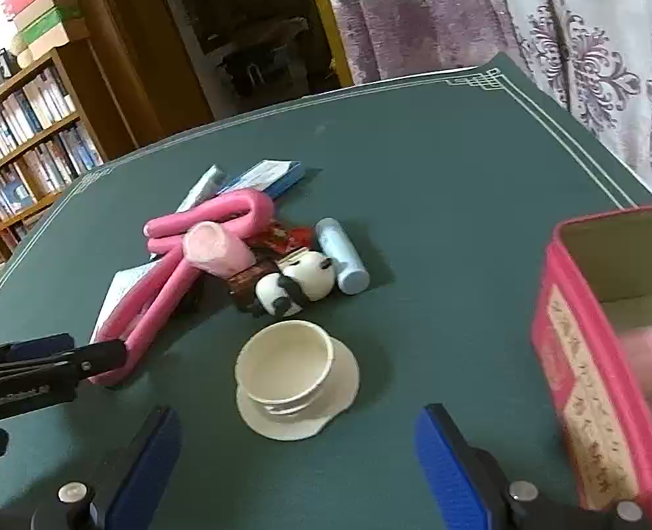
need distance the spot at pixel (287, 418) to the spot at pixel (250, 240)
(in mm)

roughly 135 mm

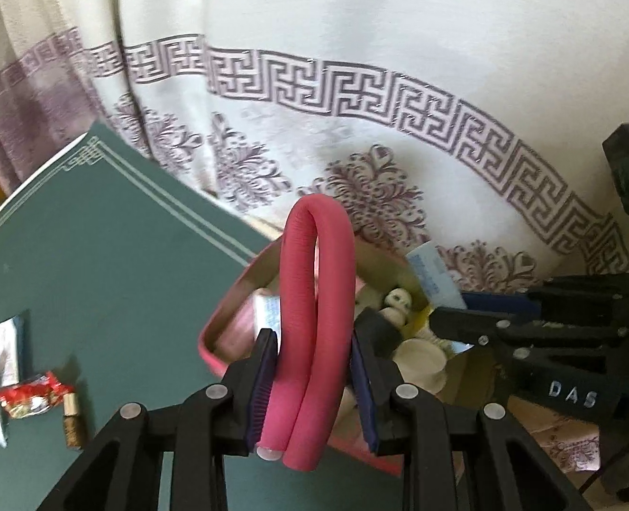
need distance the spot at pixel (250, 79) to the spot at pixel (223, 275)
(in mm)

roughly 219 mm

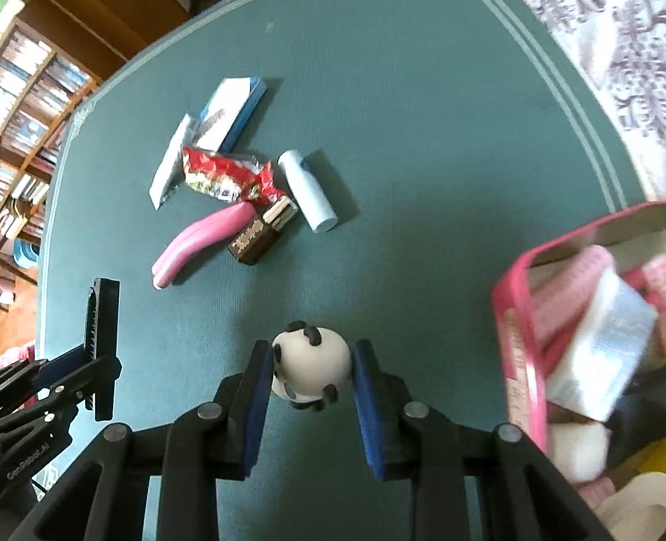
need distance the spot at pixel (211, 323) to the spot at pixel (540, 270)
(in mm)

roughly 237 mm

